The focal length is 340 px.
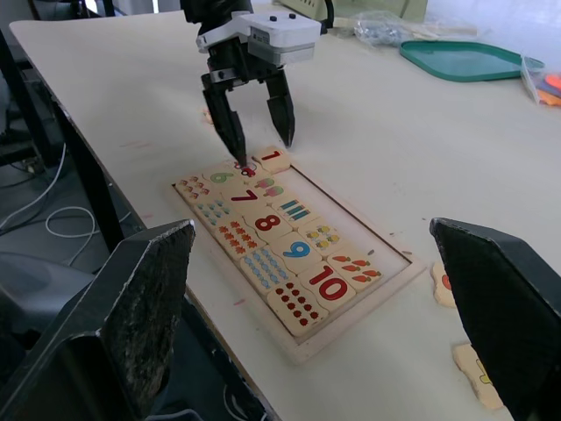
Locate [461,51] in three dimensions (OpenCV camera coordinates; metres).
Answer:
(0.364, -0.320, 0.678)

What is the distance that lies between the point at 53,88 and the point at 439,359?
1.721 feet

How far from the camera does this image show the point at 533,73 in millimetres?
577

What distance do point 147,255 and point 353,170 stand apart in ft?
0.975

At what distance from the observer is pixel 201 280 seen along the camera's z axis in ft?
0.775

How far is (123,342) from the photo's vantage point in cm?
6.0

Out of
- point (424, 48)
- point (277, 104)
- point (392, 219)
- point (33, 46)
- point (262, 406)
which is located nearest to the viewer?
point (262, 406)

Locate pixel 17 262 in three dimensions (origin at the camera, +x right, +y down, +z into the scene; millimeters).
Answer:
(-297, 59, 385)

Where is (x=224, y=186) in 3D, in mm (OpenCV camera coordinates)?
(-49, -21, 307)

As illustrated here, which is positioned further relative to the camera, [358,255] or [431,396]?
[358,255]

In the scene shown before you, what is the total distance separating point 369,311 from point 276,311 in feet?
0.201

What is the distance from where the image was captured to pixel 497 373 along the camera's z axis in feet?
0.238

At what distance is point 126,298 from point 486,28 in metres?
0.953

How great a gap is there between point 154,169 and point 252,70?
0.426ft

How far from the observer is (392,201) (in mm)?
314

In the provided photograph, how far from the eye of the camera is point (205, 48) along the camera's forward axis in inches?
11.60

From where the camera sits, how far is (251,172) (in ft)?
1.065

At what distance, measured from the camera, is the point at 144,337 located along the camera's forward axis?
6.7cm

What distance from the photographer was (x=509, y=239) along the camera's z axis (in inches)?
2.93

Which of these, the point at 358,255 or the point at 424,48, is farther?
the point at 424,48

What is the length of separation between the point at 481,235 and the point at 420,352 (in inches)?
6.11

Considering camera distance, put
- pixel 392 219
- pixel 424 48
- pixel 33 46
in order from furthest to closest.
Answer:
1. pixel 424 48
2. pixel 33 46
3. pixel 392 219
